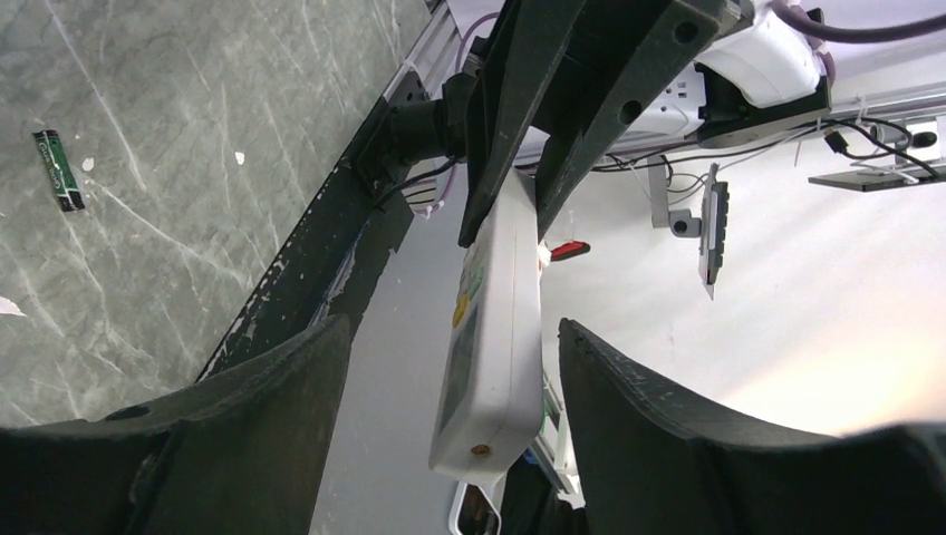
What is the forward (approach-axis) distance from the jaw tips to the green battery at x=47, y=138? Spell it out.

thirteen centimetres

Left/right offset of the green battery at x=47, y=138 with respect to the end effector? Spell it out.

left twenty-two centimetres

